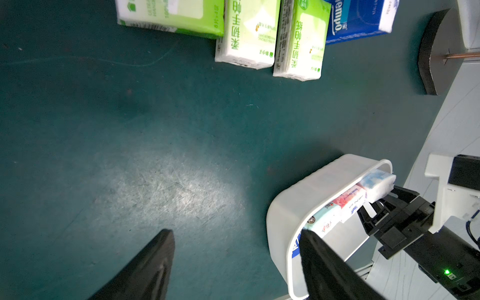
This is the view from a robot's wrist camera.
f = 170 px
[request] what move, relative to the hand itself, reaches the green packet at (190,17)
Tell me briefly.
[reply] Move the gripper 3.3 centimetres left, 11.0 centimetres up and 8.2 centimetres forward.
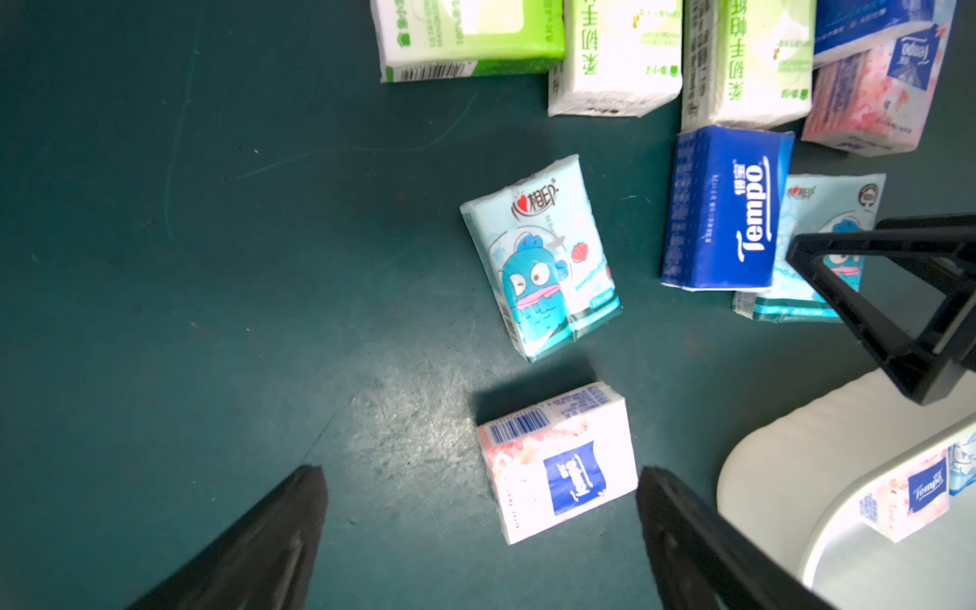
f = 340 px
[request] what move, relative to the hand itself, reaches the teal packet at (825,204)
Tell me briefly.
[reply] Move the gripper 17.6 centimetres right, 4.8 centimetres up and 11.5 centimetres forward.
